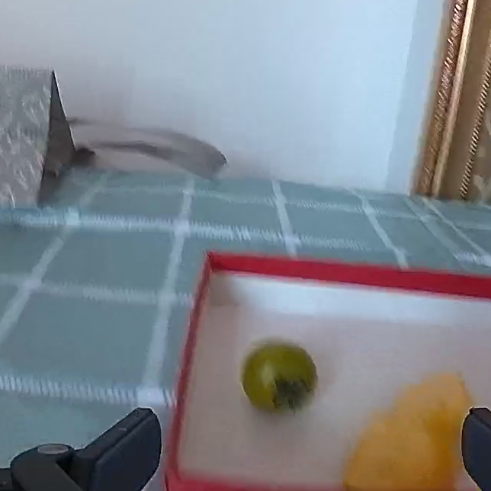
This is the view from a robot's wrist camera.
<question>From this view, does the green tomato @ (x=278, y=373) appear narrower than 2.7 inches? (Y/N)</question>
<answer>Y</answer>
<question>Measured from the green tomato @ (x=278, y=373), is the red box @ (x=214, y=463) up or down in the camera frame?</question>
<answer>down</answer>
